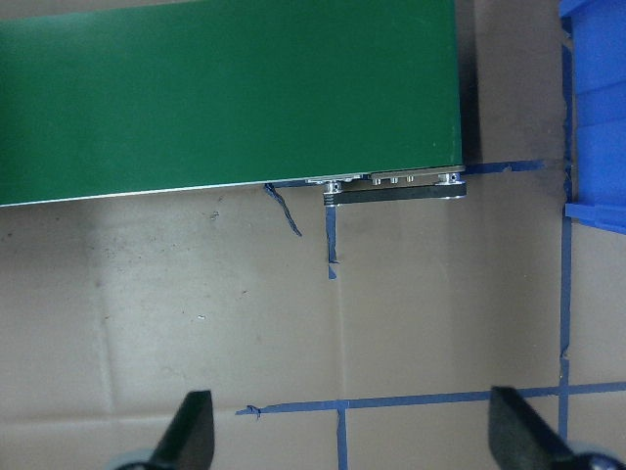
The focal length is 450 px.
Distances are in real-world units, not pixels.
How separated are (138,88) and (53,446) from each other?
15.65 inches

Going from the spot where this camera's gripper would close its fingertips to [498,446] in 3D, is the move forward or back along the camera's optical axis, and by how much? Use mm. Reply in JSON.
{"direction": "back", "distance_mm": 22}

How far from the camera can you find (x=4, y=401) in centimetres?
48.9

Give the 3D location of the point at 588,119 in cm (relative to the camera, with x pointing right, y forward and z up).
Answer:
(25.6, 42.5, 10.8)

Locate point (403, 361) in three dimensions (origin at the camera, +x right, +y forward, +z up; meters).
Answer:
(0.093, 0.480, -0.134)

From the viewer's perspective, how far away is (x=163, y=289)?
1.549 ft

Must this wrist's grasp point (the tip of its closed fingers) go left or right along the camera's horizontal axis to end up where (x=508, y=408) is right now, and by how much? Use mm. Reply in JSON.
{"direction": "right", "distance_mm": 44}

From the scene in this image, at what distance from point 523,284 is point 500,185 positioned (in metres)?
0.10

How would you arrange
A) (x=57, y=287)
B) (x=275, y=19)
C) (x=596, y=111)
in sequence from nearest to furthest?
(x=275, y=19), (x=596, y=111), (x=57, y=287)

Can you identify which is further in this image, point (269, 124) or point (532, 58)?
point (532, 58)

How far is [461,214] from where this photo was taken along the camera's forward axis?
460 millimetres

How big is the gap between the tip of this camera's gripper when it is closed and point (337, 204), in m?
0.27

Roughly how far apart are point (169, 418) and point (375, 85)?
39.8cm

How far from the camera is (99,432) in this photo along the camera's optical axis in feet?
1.61

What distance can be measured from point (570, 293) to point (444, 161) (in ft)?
0.71

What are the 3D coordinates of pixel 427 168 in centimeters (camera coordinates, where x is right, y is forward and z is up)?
(9.4, 38.1, 5.5)

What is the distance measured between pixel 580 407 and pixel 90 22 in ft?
1.98

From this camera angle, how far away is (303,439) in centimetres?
49.1

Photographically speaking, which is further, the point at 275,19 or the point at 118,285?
the point at 118,285

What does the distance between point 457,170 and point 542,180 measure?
13.0 centimetres

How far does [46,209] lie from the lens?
0.46 meters

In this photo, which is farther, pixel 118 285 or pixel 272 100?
pixel 118 285

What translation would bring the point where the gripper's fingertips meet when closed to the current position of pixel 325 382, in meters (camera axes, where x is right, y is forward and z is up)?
(-0.001, 0.323, -0.099)

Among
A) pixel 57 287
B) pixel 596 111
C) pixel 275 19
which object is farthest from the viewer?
pixel 57 287

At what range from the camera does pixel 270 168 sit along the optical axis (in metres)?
0.39

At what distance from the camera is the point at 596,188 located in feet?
1.38

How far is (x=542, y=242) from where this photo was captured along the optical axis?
46.3 centimetres
